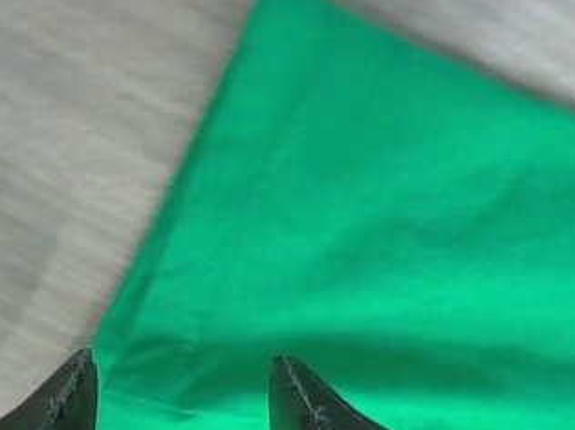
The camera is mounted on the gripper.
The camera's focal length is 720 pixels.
1. Guess how far the surface at x=310, y=401 is from the lens. Use inches.
4.5
2. Guess how far the surface at x=6, y=202 is from the lens. Use inches.
7.8
3. Guess how far the surface at x=493, y=407 is from the lens. Use inches.
8.6
4. Guess how far the surface at x=473, y=264 is from the lens. Use inches.
7.9
